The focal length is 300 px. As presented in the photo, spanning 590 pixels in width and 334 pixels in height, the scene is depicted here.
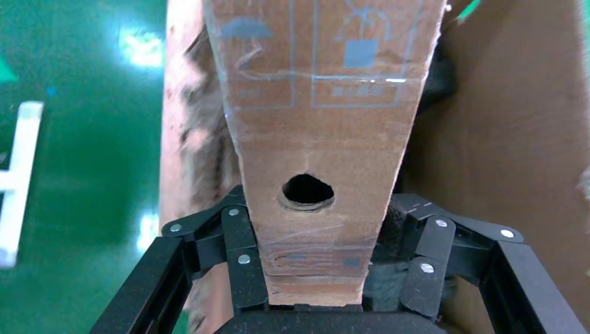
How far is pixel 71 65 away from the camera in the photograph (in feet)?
1.216

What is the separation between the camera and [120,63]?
14.77 inches

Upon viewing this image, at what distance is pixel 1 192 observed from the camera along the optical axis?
36.7 centimetres

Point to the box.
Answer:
[319,145]
